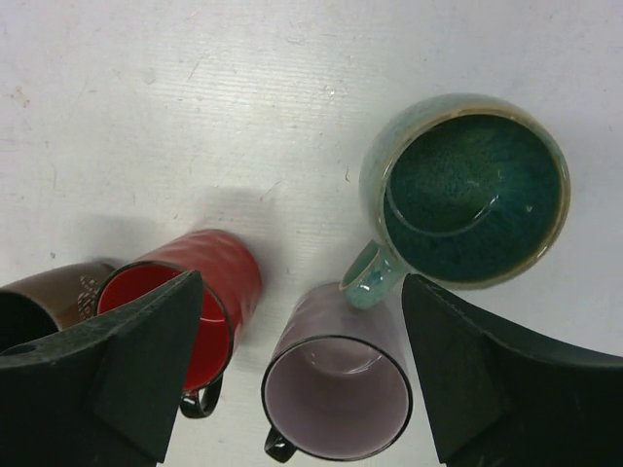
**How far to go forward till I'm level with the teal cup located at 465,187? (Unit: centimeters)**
The axial distance from the jaws to the teal cup located at 465,187 is 10.3 centimeters.

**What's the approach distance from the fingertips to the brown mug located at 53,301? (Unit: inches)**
The gripper's remaining advance to be level with the brown mug located at 53,301 is 1.5 inches.

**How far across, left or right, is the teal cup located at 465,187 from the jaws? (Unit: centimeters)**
Measured sideways from the fingers, the position of the teal cup located at 465,187 is 10.4 centimeters to the right.

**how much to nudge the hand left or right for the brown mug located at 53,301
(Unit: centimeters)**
To be in line with the brown mug located at 53,301, the fingertips should slide 15.9 centimeters to the left.

